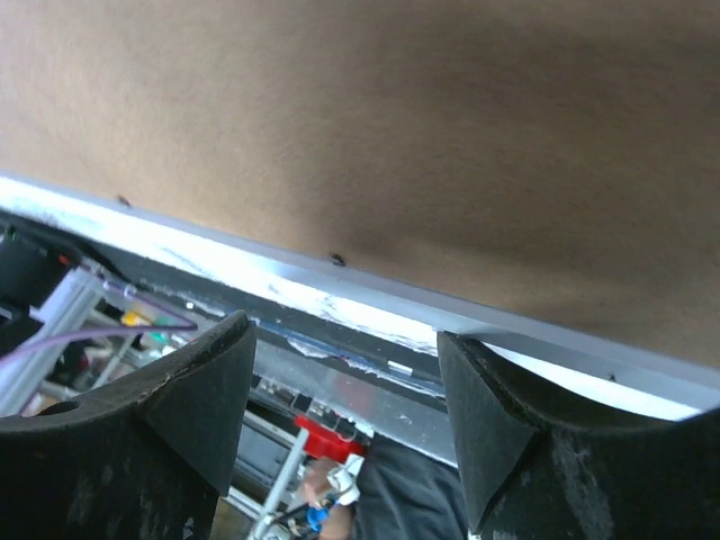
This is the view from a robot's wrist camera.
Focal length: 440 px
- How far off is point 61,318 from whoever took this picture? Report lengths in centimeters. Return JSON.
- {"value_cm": 67.4}
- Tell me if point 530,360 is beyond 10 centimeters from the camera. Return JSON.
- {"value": true}
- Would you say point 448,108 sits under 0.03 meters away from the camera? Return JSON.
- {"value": false}
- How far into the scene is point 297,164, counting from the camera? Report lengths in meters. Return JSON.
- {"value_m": 0.111}
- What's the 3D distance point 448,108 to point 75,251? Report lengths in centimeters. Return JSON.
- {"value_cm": 42.5}
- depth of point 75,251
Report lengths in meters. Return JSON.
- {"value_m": 0.397}
